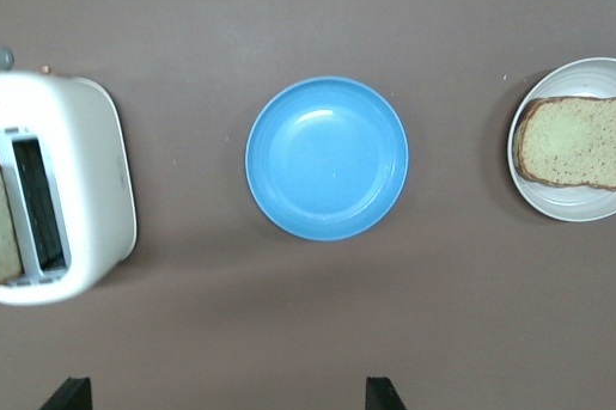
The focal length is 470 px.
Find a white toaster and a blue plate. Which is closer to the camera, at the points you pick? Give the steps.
White toaster: pixel (95, 177), depth ≈ 46.8 cm
Blue plate: pixel (327, 159), depth ≈ 58.2 cm
Depths: 46.8 < 58.2
Closer to the camera: white toaster
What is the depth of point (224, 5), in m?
0.552
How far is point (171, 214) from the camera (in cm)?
60.3
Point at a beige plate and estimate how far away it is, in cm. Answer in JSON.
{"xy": [591, 208], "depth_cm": 58.6}
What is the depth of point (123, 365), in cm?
64.4
